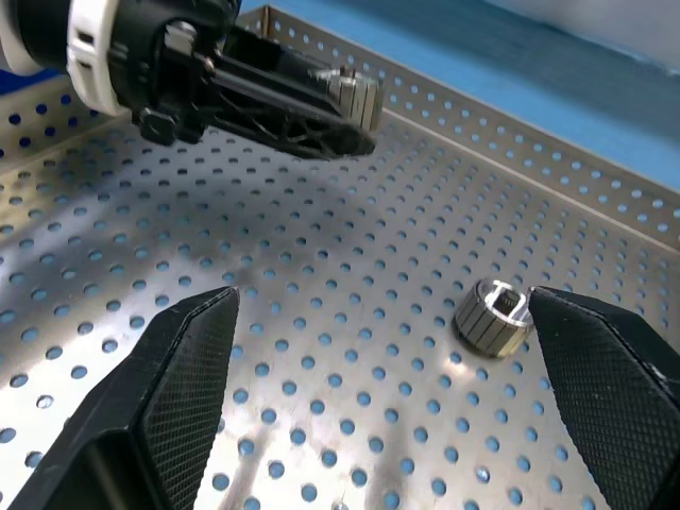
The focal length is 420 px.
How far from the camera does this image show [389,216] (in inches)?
10.94

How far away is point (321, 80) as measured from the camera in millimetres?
183

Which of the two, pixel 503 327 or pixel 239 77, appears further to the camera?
pixel 503 327

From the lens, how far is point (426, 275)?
0.821 feet

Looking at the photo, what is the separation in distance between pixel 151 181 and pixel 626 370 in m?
0.256

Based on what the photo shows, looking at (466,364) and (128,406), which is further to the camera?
(466,364)

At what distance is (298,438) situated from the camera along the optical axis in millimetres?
176

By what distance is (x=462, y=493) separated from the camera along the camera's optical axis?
0.572 feet

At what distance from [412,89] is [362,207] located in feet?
0.447

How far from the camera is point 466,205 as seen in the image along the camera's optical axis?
0.991 feet

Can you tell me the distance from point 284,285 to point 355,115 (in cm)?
9.6

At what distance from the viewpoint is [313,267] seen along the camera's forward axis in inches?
9.37

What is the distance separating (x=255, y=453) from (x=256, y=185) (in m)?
0.163

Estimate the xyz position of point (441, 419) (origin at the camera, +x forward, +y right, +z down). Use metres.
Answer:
(0.194, 0.049, 0.077)

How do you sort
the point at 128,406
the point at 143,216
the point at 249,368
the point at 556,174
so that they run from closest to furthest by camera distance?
the point at 128,406 < the point at 249,368 < the point at 143,216 < the point at 556,174

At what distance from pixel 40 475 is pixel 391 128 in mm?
338

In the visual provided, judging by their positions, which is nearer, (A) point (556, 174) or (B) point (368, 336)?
(B) point (368, 336)

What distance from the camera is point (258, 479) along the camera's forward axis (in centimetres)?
16.3

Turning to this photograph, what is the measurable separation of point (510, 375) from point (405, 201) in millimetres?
132

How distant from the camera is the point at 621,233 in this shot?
1.034 feet

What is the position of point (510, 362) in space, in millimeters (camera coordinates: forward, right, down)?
(221, 92, 58)

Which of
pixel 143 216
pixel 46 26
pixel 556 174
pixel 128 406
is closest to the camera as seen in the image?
pixel 128 406

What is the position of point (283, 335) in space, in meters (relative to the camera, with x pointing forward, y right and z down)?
(0.206, -0.026, 0.040)
